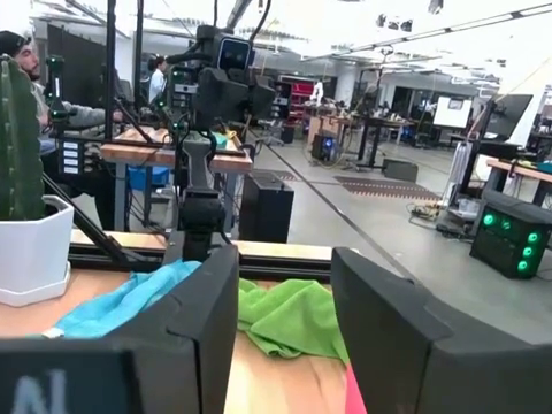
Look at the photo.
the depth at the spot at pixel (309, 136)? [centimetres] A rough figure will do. 632 centimetres
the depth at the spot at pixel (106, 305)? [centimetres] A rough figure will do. 54 centimetres
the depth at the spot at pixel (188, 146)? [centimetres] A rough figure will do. 70 centimetres
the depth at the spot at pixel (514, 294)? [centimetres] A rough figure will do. 285 centimetres
